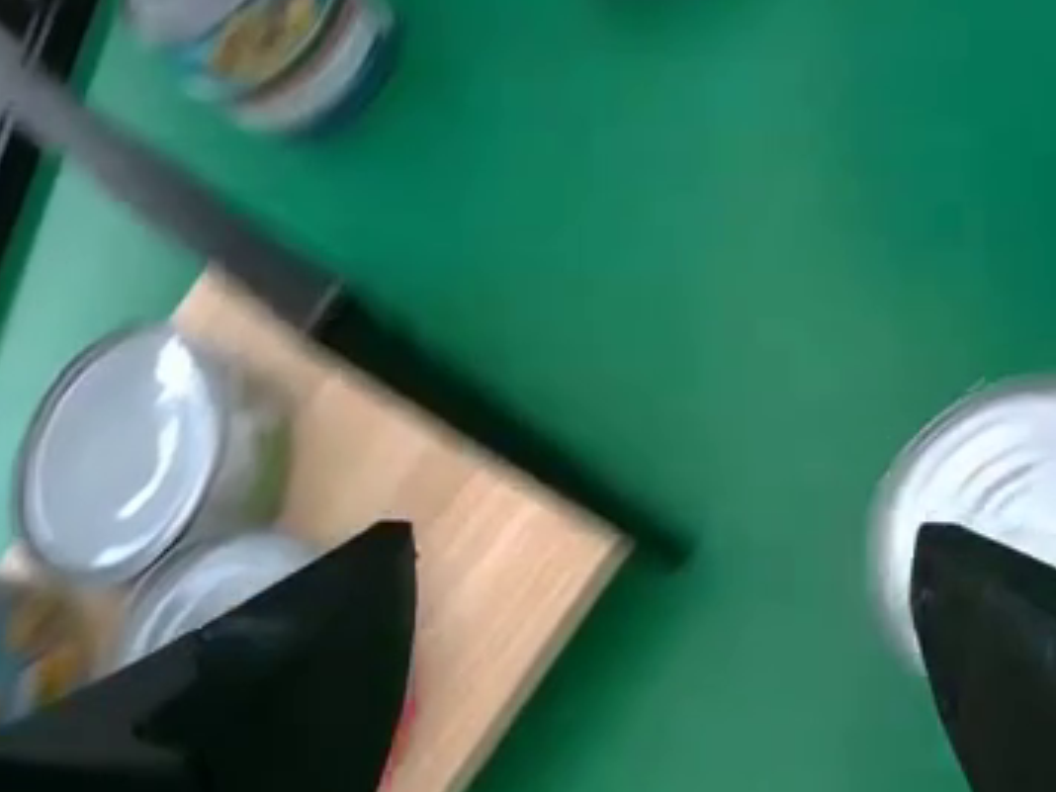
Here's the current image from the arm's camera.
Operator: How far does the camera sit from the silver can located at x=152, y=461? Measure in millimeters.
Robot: 286 millimeters.
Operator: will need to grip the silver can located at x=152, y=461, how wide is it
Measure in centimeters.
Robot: 8.8 centimeters.
